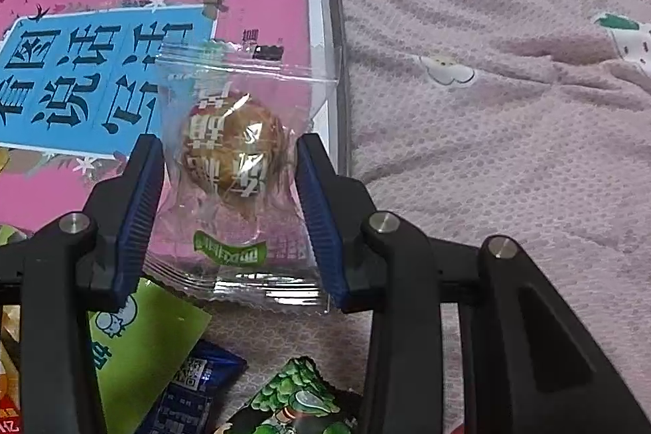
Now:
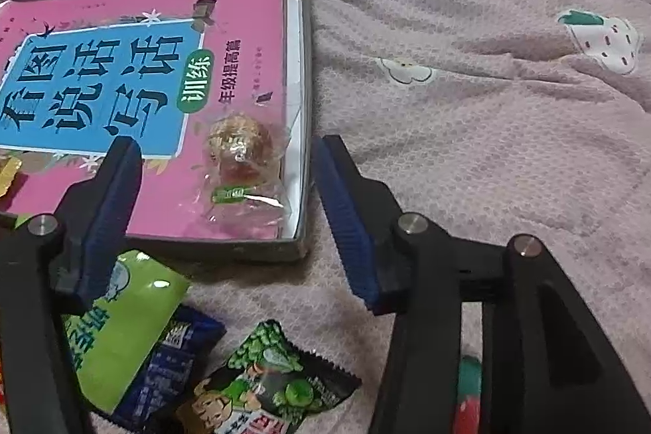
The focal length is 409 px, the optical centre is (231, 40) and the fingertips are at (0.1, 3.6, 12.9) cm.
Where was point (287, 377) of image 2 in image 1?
[324, 421]
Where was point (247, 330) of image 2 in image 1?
[273, 366]
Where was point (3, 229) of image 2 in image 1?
out of view
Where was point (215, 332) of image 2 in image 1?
[235, 369]
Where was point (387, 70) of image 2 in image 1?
[426, 69]
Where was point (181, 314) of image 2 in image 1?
[199, 350]
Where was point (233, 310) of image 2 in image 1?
[256, 344]
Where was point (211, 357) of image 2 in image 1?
[230, 396]
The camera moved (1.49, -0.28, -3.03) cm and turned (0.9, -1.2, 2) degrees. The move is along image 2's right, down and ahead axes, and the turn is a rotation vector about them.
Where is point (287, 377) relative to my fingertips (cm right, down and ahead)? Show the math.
In image 1: (324, 421)
Lens distortion: too large to triangulate
Depth by eye ≈ 11.3 cm
Right of the camera ≈ 2.1 cm
Down from the camera ≈ 12.6 cm
Offset = (right, down, depth) - fingertips = (2.1, 12.6, 11.3) - (0.1, 3.6, 12.9) = (2.0, 9.0, -1.6) cm
Between the fingers? no
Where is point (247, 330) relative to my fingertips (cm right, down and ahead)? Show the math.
In image 1: (273, 366)
Lens distortion: too large to triangulate
Depth by eye ≈ 14.3 cm
Right of the camera ≈ 0.7 cm
Down from the camera ≈ 12.5 cm
Offset = (right, down, depth) - fingertips = (0.7, 12.5, 14.3) - (0.1, 3.6, 12.9) = (0.6, 8.9, 1.4) cm
Between the fingers? no
